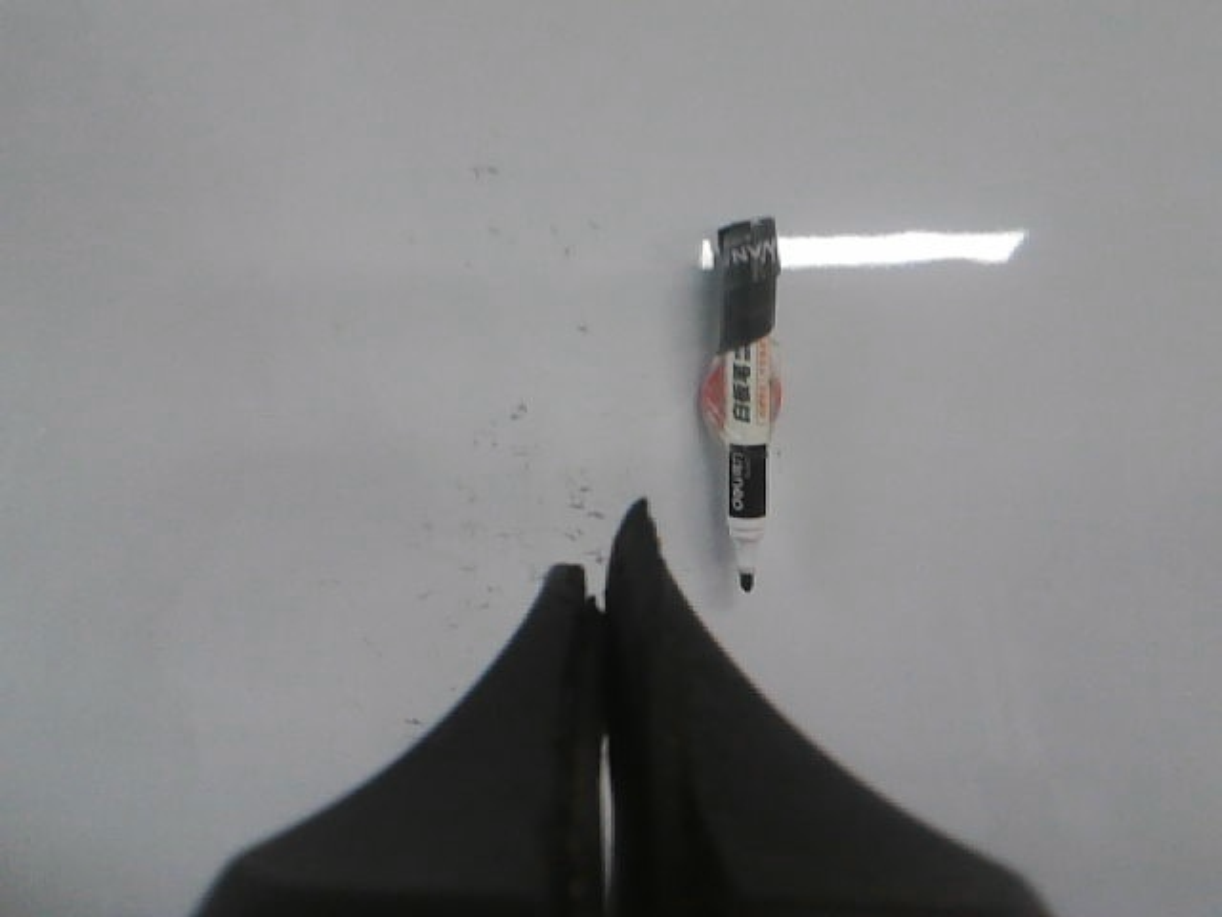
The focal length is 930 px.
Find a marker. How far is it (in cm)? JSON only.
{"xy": [739, 392], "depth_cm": 32.9}
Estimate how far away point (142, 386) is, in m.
0.359
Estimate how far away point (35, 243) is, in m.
0.354
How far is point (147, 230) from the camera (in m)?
0.351
